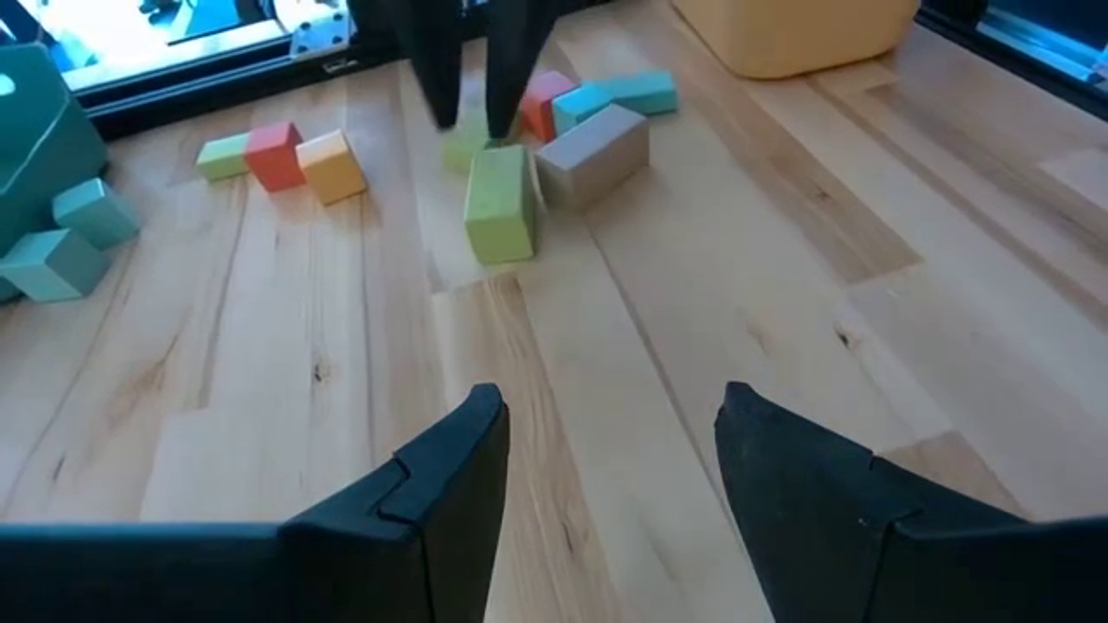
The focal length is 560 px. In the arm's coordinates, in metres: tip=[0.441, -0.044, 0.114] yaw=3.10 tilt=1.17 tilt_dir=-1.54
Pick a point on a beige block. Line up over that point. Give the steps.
Beige block: at (591, 156)
Going straight down, the gripper lands at: (651, 603)
Error right in the image: about -0.003 m
Error up in the image: about 0.209 m
Image right, in the arm's axes = (cos(yaw), sin(yaw)) = (cos(3.10), sin(3.10)) = (-0.999, 0.042)
Image up, in the arm's axes = (-sin(yaw), cos(yaw)) = (-0.042, -0.999)
Move = error right * image right + error up * image up = -0.003 * (-0.999, 0.042) + 0.209 * (-0.042, -0.999) = (-0.006, -0.209) m
Target = tip + move = (0.441, -0.044) + (-0.006, -0.209) = (0.435, -0.253) m
Distance to move = sqrt((-0.006)^2 + (-0.209)^2) = 0.209 m
Already lined up (within 0.02 m)? 0.209 >= 0.02, so no
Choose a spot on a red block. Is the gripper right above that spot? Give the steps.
Red block: at (544, 104)
Going straight down, the gripper lands at: (651, 603)
Error right in the image: about -0.026 m
Error up in the image: about 0.265 m
Image right, in the arm's axes = (cos(yaw), sin(yaw)) = (cos(3.10), sin(3.10)) = (-0.999, 0.042)
Image up, in the arm's axes = (-sin(yaw), cos(yaw)) = (-0.042, -0.999)
Move = error right * image right + error up * image up = -0.026 * (-0.999, 0.042) + 0.265 * (-0.042, -0.999) = (0.015, -0.266) m
Target = tip + move = (0.441, -0.044) + (0.015, -0.266) = (0.456, -0.310) m
Distance to move = sqrt(0.015^2 + (-0.266)^2) = 0.266 m
Lined up (within 0.02 m)? 0.266 >= 0.02, so no
